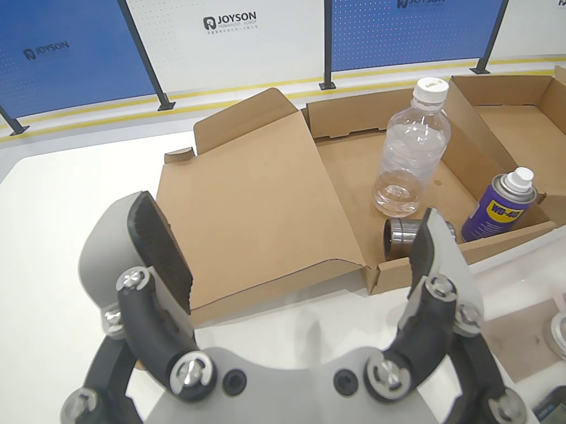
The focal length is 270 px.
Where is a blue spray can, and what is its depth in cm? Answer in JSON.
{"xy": [510, 192], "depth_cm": 26.3}
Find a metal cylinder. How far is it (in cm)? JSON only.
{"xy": [399, 231], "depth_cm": 29.7}
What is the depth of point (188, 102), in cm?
228.2
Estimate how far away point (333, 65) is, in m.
2.243
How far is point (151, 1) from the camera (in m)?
1.787
